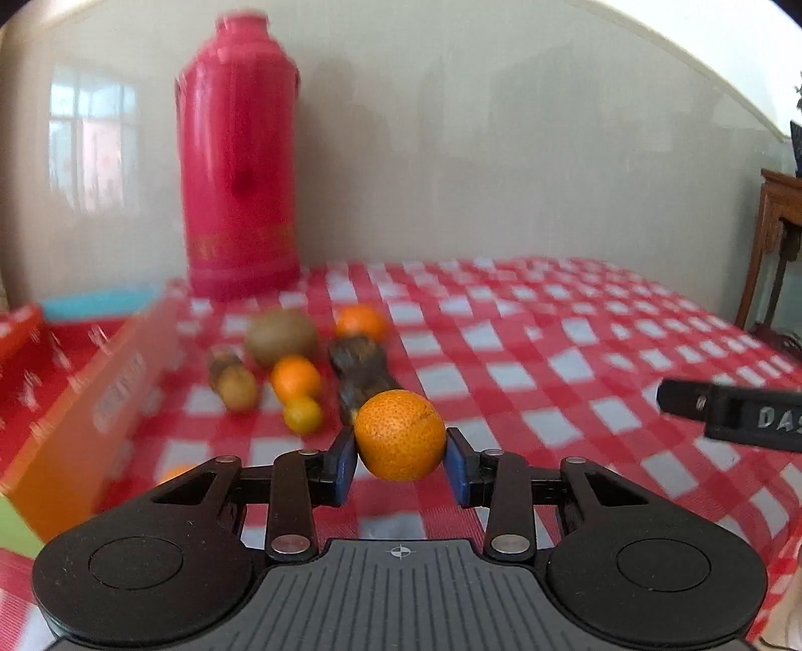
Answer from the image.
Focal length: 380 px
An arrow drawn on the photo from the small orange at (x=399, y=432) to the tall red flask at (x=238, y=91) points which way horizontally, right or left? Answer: left
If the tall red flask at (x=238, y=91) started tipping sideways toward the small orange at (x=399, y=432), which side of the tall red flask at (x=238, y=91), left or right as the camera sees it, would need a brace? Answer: right
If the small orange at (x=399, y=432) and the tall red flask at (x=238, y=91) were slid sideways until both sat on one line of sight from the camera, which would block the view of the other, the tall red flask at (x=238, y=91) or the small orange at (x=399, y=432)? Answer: the small orange
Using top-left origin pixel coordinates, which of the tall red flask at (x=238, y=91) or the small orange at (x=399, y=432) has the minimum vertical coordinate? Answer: the tall red flask
